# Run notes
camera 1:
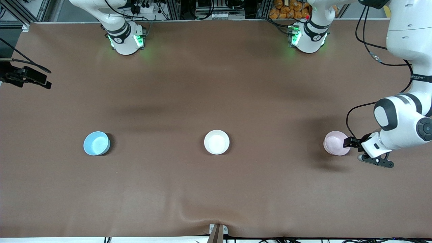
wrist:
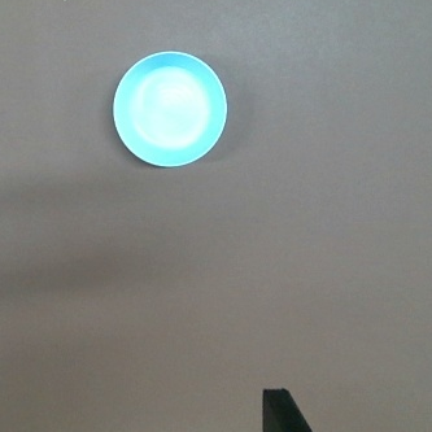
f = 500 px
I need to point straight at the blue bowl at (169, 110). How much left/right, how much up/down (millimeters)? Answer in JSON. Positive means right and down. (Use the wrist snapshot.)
{"right_mm": 38, "down_mm": -131}
